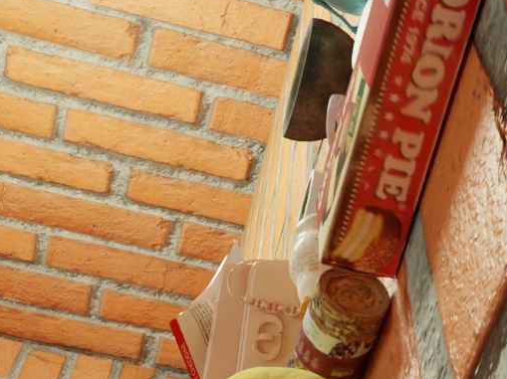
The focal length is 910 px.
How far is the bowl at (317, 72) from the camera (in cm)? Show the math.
Opposite edges: (334, 24), (304, 141)
True size ~ 15.8 cm
Apparent size = sqrt((334 - 304)**2 + (141 - 24)**2) = 121 px
Depth = focal length * true size / apparent size = 910 * 15.8 / 121 = 118.8 cm
